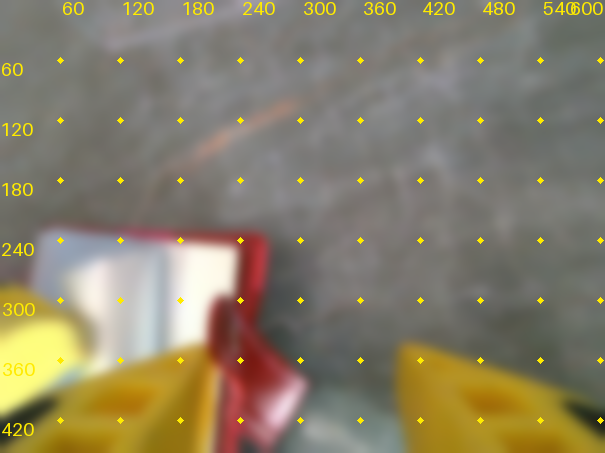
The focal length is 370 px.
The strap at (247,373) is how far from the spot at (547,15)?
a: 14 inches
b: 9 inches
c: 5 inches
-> c
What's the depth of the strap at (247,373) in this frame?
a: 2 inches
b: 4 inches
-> b
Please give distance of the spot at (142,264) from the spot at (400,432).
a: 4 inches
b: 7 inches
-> a
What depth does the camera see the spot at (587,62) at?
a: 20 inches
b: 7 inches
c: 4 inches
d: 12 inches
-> c
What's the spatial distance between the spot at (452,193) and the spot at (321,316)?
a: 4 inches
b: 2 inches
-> b
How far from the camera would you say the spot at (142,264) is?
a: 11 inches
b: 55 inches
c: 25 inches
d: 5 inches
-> d
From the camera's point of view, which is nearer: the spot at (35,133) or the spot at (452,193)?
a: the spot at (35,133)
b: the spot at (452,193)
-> b
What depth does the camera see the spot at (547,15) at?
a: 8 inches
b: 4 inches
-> b
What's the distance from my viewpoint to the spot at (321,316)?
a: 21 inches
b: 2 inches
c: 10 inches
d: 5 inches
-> d
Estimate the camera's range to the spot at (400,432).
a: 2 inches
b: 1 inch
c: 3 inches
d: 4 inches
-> d
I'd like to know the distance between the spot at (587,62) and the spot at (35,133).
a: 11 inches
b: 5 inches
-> a
